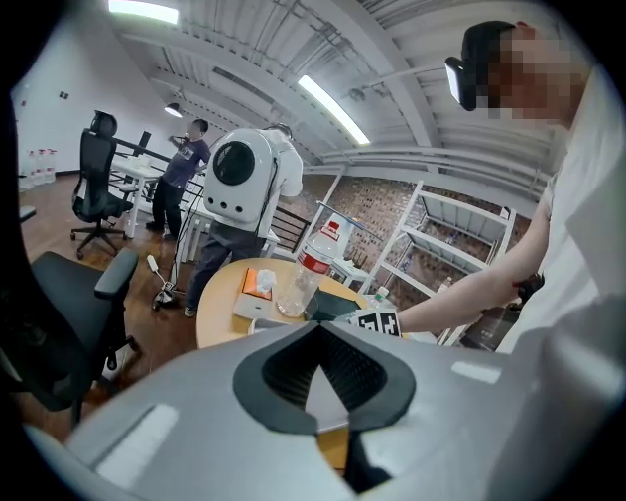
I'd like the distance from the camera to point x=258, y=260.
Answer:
around 74.7 centimeters
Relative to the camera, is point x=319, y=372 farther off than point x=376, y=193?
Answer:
no
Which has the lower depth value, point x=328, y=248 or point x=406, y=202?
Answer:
point x=328, y=248
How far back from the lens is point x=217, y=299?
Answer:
around 37.1 centimeters
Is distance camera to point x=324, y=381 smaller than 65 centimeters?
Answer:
yes
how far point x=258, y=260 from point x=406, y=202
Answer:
around 231.4 centimeters
